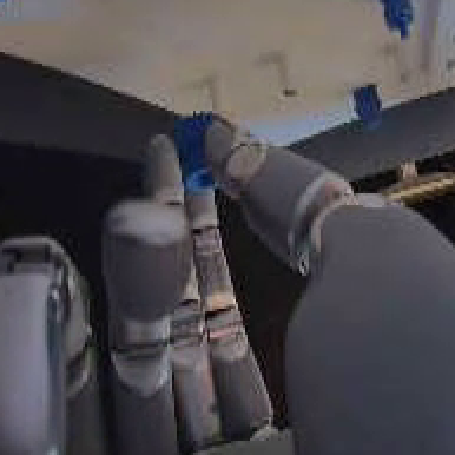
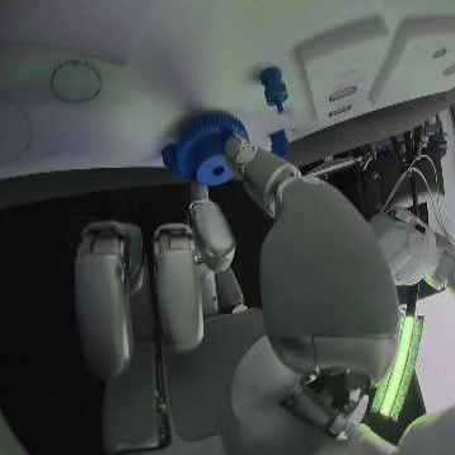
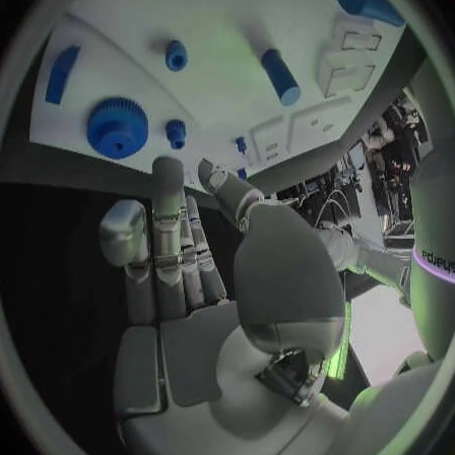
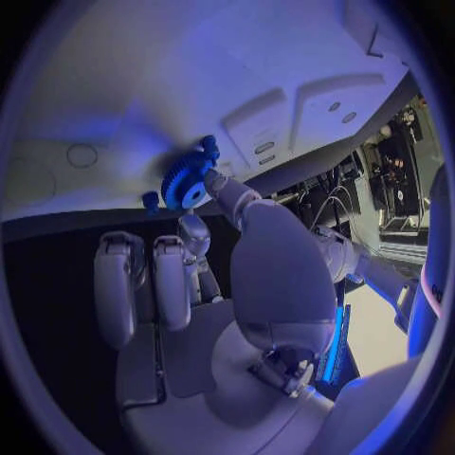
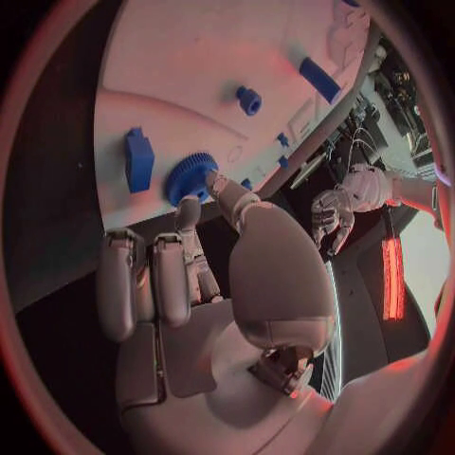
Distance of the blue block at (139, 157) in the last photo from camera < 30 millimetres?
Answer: no
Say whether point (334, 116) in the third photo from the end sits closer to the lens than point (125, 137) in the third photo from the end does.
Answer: no
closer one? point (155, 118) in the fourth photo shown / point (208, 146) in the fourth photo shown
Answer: Between point (155, 118) in the fourth photo shown and point (208, 146) in the fourth photo shown, the one that comes first in depth is point (155, 118) in the fourth photo shown.
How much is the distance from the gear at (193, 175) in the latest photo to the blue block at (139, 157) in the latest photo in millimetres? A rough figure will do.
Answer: A string stretched from the gear at (193, 175) in the latest photo to the blue block at (139, 157) in the latest photo would measure 63 millimetres.
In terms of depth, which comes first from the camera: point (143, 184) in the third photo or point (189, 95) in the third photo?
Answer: Weighing point (143, 184) in the third photo against point (189, 95) in the third photo for camera distance, the nearer is point (189, 95) in the third photo.
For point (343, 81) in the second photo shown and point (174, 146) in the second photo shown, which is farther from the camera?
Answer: Between point (174, 146) in the second photo shown and point (343, 81) in the second photo shown, the one that lies farther from the camera is point (174, 146) in the second photo shown.
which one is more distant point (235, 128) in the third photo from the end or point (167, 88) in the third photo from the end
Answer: Between point (167, 88) in the third photo from the end and point (235, 128) in the third photo from the end, the one that lies farther from the camera is point (235, 128) in the third photo from the end.
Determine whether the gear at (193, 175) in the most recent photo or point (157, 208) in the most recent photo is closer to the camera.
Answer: From the camera's viewpoint, the closer of the gear at (193, 175) in the most recent photo and point (157, 208) in the most recent photo is the gear at (193, 175) in the most recent photo.
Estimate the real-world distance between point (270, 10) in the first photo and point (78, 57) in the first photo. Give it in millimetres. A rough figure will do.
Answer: The distance of point (270, 10) in the first photo from point (78, 57) in the first photo is about 86 millimetres.
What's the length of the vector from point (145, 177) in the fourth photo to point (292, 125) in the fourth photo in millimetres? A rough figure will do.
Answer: The distance separating point (145, 177) in the fourth photo and point (292, 125) in the fourth photo is roughly 163 millimetres.
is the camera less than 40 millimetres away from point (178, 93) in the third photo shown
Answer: no
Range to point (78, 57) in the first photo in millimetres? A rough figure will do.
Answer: From where the picture was taken, point (78, 57) in the first photo is about 129 millimetres away.
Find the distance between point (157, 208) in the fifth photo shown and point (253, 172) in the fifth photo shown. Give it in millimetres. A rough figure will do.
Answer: Straight-line distance, point (157, 208) in the fifth photo shown to point (253, 172) in the fifth photo shown: 186 millimetres.
